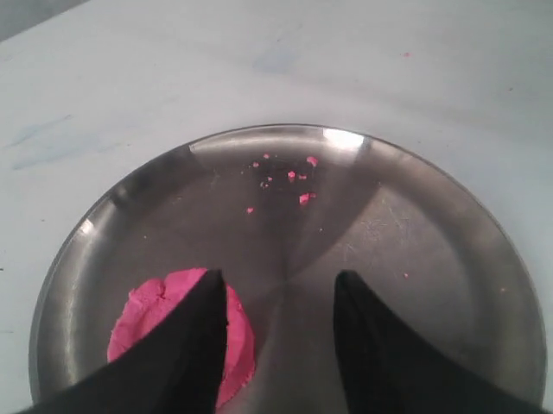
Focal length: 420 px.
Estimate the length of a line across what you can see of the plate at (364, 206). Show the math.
True size ≈ 26.2 cm
Edges: (50, 269), (524, 269)
Size in the image = 524 - 50 = 474 px
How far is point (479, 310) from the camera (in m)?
0.23
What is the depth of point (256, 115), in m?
0.36
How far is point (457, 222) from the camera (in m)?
0.26
